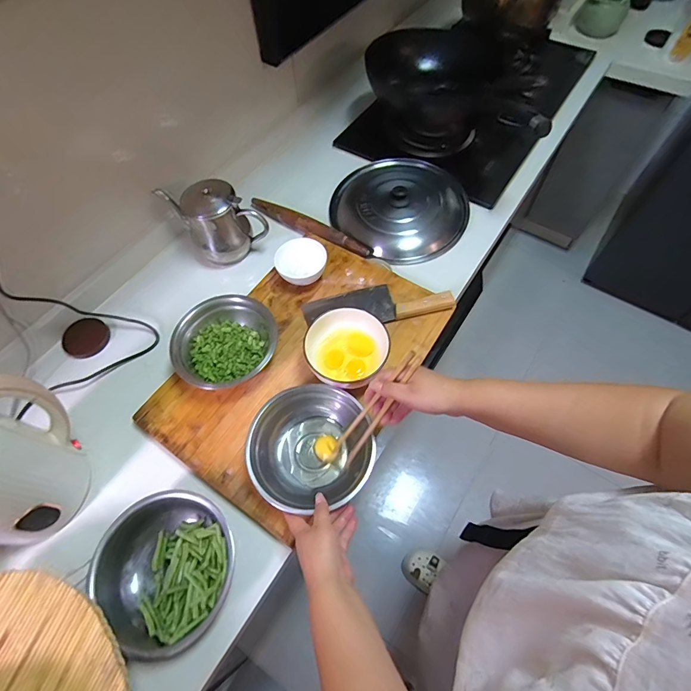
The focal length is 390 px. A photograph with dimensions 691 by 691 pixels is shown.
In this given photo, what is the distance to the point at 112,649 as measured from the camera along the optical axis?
0.44 m

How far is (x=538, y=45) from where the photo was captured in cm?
113.4

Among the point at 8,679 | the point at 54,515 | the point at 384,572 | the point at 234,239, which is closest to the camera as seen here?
the point at 8,679

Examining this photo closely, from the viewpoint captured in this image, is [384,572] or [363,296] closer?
[363,296]

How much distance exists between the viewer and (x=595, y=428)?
388 millimetres

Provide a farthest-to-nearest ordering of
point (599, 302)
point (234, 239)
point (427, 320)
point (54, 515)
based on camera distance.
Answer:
point (599, 302) > point (234, 239) > point (427, 320) > point (54, 515)

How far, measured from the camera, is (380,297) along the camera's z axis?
74.6cm

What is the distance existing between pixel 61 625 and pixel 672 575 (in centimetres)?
59.0

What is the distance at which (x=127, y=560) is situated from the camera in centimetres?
54.7

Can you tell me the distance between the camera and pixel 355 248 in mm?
820

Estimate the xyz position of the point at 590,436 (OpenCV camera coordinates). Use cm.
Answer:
(24.5, 9.1, 39.2)

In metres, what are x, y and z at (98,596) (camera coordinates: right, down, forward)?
(-0.316, 0.322, 0.502)

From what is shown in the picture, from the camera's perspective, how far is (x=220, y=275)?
0.93 metres

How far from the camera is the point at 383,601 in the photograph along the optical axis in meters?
1.23

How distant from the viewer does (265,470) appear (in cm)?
56.5

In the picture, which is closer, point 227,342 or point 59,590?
point 59,590

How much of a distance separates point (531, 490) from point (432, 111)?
119.8 centimetres

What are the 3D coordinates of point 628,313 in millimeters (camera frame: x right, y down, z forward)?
(1225, -138, 1698)

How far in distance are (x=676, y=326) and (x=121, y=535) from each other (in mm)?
2020

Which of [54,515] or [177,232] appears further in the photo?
[177,232]

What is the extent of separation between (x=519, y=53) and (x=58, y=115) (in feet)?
4.04

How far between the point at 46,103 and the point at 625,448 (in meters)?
1.20

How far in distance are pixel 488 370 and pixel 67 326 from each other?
1835 mm
